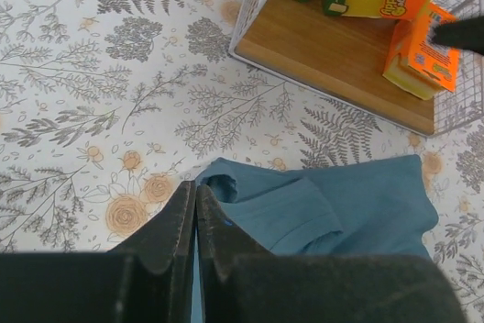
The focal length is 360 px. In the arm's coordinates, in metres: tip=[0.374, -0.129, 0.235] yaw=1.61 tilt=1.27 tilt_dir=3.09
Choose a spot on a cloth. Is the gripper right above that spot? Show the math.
Cloth: pixel (372, 206)
Going straight down, the gripper lands at: (133, 247)
Offset right in the image ≈ 0.274 m
Offset up in the image ≈ 0.056 m
Image right, in the arm's axes = (cos(yaw), sin(yaw)) = (cos(1.61), sin(1.61)) = (-0.039, 0.999)
Image up, in the arm's axes = (-sin(yaw), cos(yaw)) = (-0.999, -0.039)
Move = offset right × image right + offset up × image up = 0.274 × (-0.039, 0.999) + 0.056 × (-0.999, -0.039) = (-0.067, 0.272) m
Target = tip + move = (0.374, -0.129) + (-0.067, 0.272) = (0.307, 0.143) m
Distance to move = √((-0.067)² + 0.272²) = 0.280 m
Lined up (within 0.02 m)? 0.280 ≥ 0.02, so no
